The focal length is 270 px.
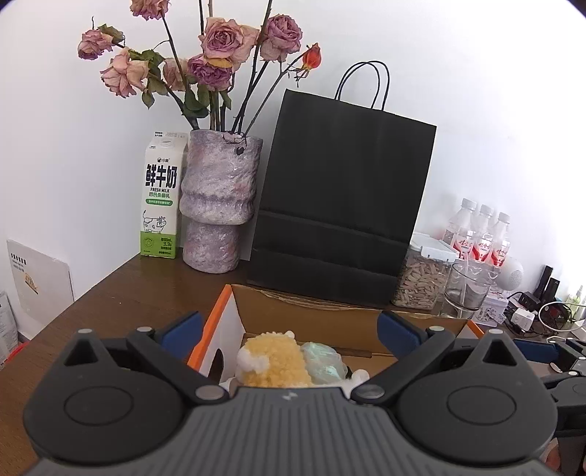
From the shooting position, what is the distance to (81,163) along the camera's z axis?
1.728ft

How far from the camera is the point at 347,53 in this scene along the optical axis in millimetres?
439

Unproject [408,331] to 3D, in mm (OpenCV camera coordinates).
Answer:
(49, 36, 104)

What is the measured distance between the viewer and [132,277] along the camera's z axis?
39.7 centimetres

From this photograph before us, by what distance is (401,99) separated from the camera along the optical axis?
0.46 m

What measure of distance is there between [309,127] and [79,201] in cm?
61.3

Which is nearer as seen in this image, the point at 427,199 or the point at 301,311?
the point at 301,311

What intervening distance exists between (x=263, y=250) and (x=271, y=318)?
15.6cm

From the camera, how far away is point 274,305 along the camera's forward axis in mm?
313

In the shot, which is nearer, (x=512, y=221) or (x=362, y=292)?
(x=362, y=292)

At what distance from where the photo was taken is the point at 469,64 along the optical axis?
0.42 m

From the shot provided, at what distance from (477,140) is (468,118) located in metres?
0.05

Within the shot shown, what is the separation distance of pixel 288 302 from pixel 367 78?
0.45m

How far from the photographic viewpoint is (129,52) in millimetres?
259

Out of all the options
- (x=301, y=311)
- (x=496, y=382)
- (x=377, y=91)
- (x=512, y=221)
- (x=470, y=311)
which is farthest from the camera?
(x=512, y=221)

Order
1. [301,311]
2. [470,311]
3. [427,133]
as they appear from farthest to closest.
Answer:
1. [470,311]
2. [427,133]
3. [301,311]

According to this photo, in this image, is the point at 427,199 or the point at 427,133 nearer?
the point at 427,133

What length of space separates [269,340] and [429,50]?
2.040 feet

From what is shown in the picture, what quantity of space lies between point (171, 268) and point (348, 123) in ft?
1.27

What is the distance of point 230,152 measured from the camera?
398 millimetres

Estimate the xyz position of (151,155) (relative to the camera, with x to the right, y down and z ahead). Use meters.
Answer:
(-0.246, -0.159, 0.420)

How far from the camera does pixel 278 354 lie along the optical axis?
0.20 m

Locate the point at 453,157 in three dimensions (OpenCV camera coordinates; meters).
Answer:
(0.350, -0.188, 0.490)
